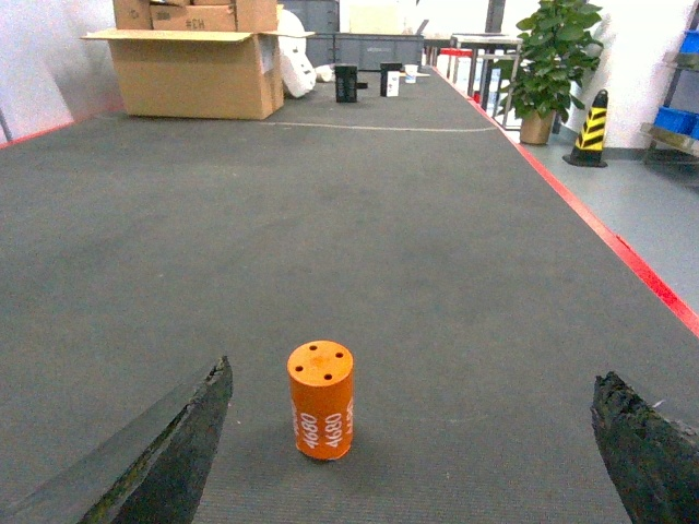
[request] Work out how long the orange cap is.
[reply] Roughly 0.089 m.
[request] Of the orange cap and the grey conveyor belt, which has the smaller depth?
[reply] The orange cap.
[request] Before I pick it up, is the orange cap wider than 0.1 m? Write 1 for yes and 0 for no.
[reply] 0
